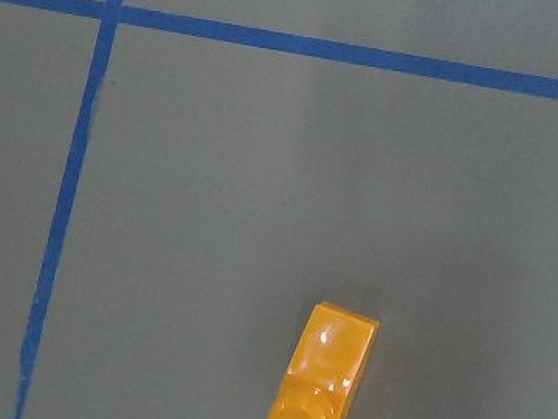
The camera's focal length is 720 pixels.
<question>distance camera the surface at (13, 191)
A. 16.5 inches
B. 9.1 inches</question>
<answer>A</answer>
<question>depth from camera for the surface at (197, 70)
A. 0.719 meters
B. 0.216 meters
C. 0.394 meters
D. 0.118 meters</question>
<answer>C</answer>
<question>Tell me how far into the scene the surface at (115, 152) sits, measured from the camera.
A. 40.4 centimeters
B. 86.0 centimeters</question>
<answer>A</answer>
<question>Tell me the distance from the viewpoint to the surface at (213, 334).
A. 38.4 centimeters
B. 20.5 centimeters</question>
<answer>A</answer>
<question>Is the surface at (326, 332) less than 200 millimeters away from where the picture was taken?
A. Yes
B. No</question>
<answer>B</answer>
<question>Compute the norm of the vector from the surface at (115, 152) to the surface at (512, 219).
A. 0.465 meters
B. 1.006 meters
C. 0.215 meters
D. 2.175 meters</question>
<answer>C</answer>
